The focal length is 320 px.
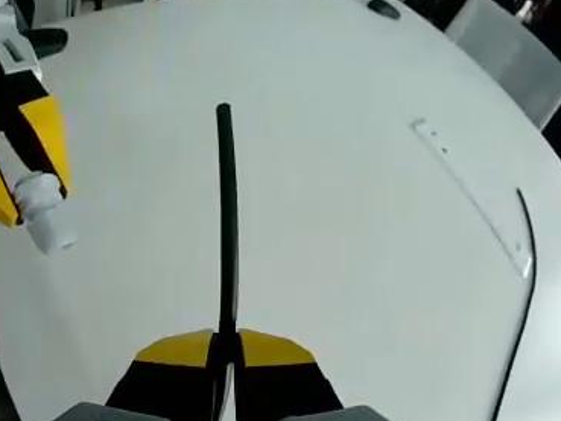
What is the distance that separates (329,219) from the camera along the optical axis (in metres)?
0.33

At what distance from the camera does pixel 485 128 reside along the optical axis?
1.854 feet

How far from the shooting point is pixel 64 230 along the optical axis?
10.2 centimetres

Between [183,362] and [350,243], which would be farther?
[350,243]

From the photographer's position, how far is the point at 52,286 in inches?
8.15

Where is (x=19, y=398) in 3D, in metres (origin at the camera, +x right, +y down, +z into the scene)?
(-0.184, 0.155, 0.152)

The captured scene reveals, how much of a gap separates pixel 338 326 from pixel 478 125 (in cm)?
52.9

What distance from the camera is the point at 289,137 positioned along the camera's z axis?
36.7cm

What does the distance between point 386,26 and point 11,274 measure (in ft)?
2.85

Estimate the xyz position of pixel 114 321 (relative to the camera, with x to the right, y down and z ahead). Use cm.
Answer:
(-12.2, 8.9, 21.4)

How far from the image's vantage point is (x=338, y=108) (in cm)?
42.6

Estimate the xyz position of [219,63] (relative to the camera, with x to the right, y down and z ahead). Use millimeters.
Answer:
(-79, -205, 408)

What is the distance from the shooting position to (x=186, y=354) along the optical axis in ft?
0.28

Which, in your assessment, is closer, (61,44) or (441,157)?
(61,44)

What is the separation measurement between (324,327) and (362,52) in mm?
502

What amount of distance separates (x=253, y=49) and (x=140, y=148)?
0.851 feet

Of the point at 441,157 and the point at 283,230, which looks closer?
the point at 283,230

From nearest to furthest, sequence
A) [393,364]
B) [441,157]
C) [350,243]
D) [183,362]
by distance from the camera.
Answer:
[183,362], [393,364], [350,243], [441,157]

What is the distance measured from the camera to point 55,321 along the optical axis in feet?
0.64

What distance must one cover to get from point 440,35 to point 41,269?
1111 mm

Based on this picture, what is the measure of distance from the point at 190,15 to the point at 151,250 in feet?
1.39

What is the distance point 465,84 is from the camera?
2.161ft

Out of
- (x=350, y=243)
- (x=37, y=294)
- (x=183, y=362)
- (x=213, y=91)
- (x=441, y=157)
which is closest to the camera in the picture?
(x=183, y=362)
